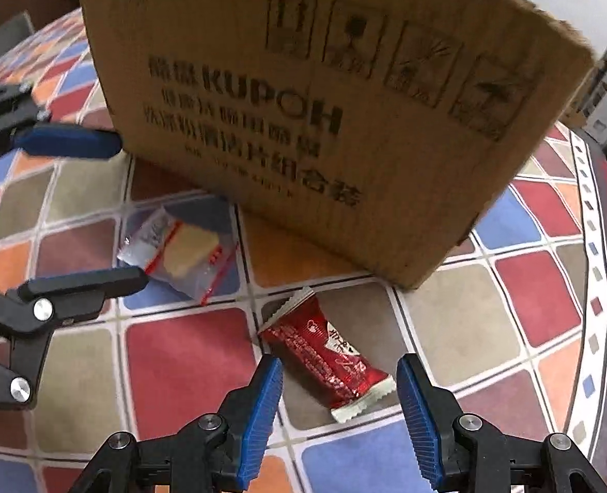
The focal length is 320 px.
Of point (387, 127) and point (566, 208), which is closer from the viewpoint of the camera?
point (387, 127)

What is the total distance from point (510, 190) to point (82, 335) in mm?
329

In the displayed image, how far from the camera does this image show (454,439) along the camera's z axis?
6.3 cm

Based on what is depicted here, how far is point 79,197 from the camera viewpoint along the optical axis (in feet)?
0.626

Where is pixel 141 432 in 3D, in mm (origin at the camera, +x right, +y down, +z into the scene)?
(-81, 86, 120)

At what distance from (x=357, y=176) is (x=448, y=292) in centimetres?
9.8

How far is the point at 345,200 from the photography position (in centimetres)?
13.6

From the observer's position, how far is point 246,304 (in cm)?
16.0

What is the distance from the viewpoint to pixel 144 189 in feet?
0.644

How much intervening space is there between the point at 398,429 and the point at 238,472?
99 mm

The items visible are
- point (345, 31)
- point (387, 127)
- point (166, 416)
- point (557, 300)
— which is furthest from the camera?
point (557, 300)

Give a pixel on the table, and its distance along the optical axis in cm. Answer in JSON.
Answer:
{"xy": [179, 379], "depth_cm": 13.6}

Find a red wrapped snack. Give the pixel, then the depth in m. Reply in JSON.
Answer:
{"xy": [329, 359], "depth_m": 0.130}

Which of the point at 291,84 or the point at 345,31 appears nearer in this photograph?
the point at 345,31

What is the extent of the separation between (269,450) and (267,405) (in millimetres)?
51

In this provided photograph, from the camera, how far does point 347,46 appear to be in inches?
3.19

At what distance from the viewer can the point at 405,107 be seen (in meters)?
0.088

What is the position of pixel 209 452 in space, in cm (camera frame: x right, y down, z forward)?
(-2.5, 5.0, 6.5)

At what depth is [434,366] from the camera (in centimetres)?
14.8
